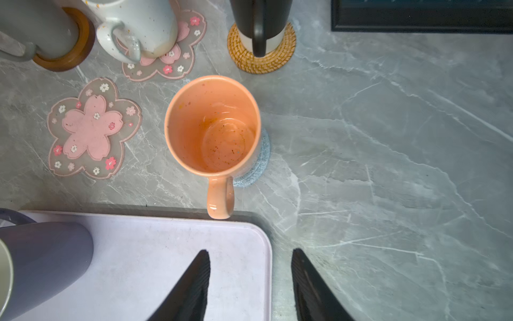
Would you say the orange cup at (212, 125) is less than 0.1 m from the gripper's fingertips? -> Nope.
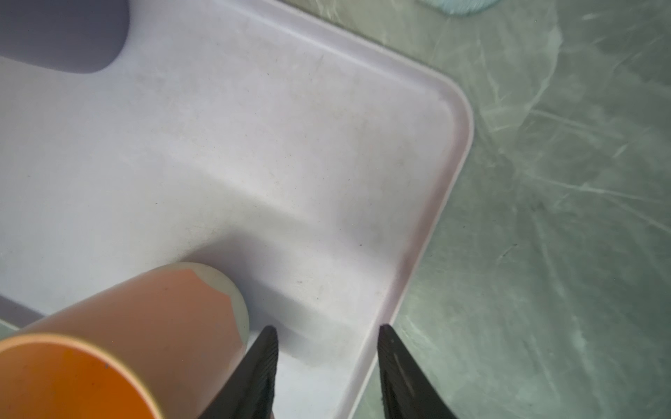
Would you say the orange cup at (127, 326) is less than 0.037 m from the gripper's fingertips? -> Nope.
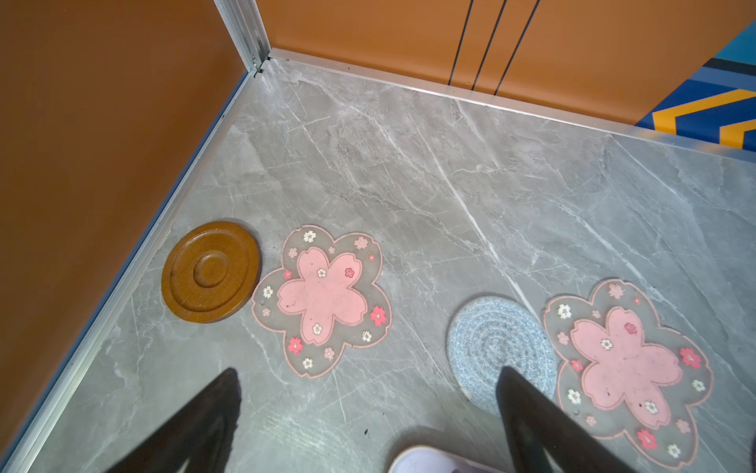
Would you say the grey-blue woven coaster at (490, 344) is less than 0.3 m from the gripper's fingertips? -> Yep.
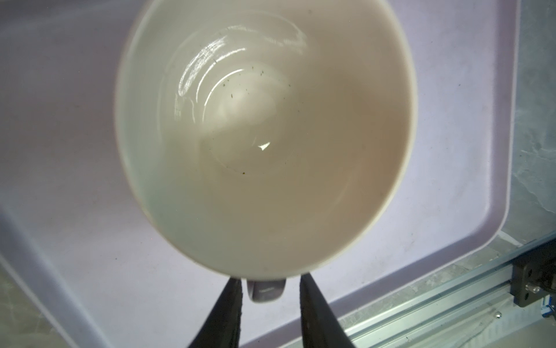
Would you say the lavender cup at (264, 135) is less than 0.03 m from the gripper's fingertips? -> Nope.
